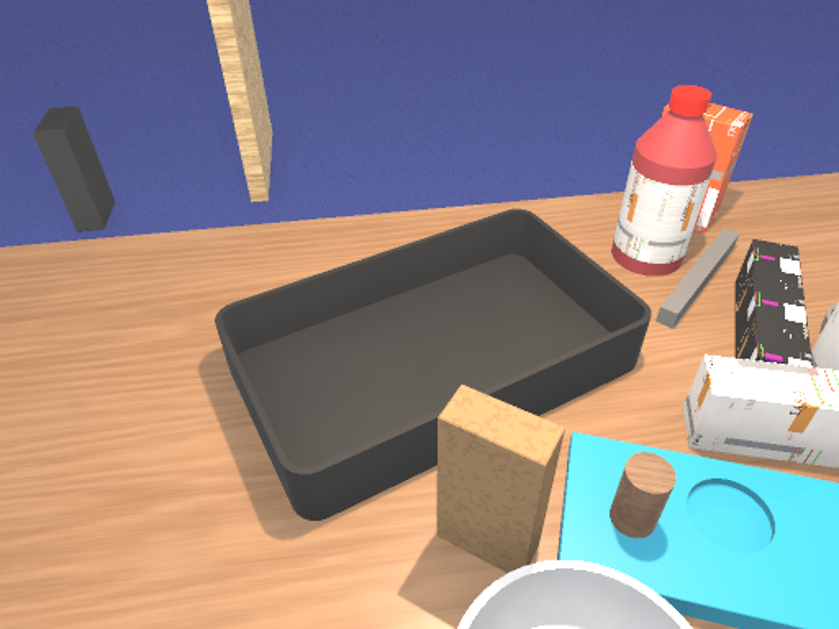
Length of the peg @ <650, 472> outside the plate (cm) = 5
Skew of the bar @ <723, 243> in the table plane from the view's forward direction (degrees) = 40
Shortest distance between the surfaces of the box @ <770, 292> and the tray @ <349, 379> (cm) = 7
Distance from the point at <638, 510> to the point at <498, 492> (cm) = 9
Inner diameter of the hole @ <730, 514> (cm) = 5
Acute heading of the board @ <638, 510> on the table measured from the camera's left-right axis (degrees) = 15
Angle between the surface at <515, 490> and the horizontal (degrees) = 90
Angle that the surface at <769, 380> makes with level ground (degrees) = 0
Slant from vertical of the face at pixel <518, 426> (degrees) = 90
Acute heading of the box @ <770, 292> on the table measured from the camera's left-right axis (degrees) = 70
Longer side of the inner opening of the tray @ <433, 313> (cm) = 29
